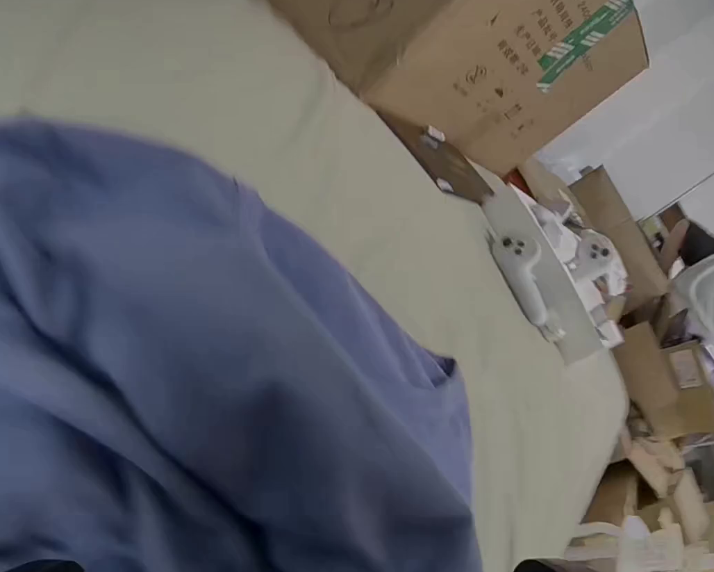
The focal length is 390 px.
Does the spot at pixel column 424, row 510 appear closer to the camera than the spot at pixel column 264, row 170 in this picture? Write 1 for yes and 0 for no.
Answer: 1
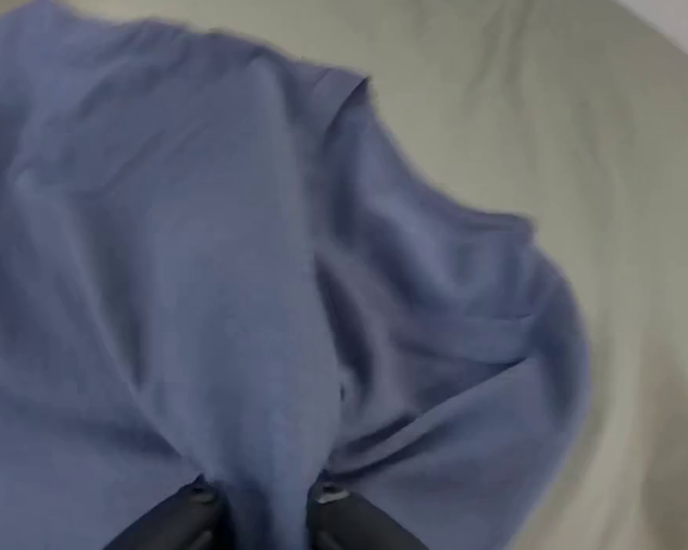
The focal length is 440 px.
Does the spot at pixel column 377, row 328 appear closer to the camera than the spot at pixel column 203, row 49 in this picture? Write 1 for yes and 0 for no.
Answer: 1
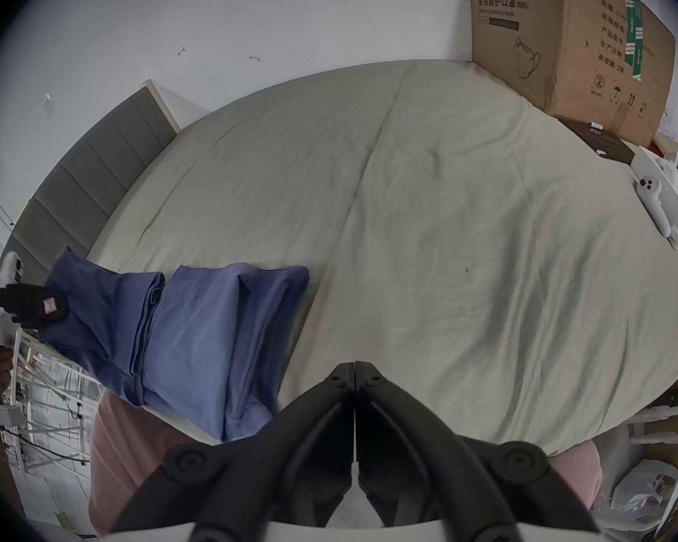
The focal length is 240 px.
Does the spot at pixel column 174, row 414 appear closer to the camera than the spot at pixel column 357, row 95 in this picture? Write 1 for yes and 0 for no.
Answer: 1
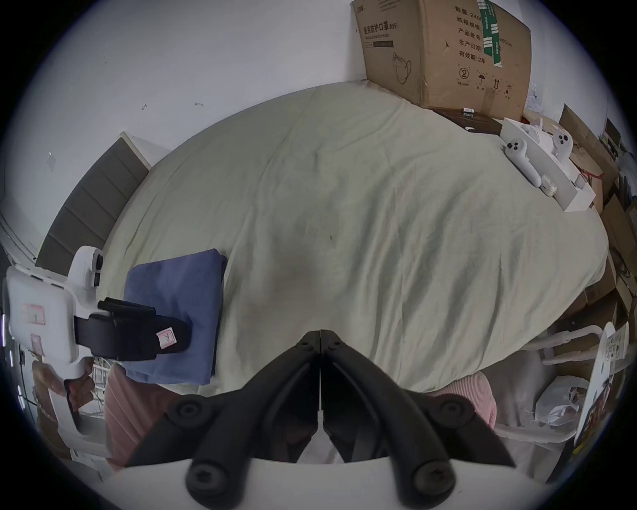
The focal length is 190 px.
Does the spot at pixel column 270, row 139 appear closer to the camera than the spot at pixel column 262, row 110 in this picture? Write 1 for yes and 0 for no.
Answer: 1
